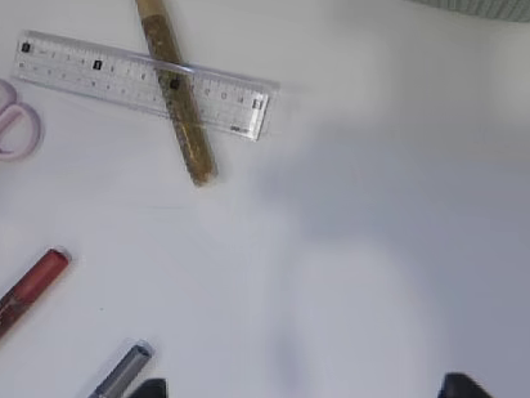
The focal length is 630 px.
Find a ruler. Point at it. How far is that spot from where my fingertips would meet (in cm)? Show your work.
Where the fingertips would meet: at (299, 393), depth ≈ 12.1 cm
Ruler: at (117, 76), depth ≈ 36.1 cm
Forward = object depth − fingertip depth = 36.1 − 12.1 = 24.0 cm
Right of the fingertips ≈ -10.6 cm
Down from the fingertips ≈ -13.0 cm
Total distance = √(forward² + right² + down²) = √(24.0² + (-10.6)² + (-13.0)²) = 29.3 cm
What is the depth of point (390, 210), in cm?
34.0
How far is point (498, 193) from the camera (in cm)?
33.2
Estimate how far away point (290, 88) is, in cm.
35.2
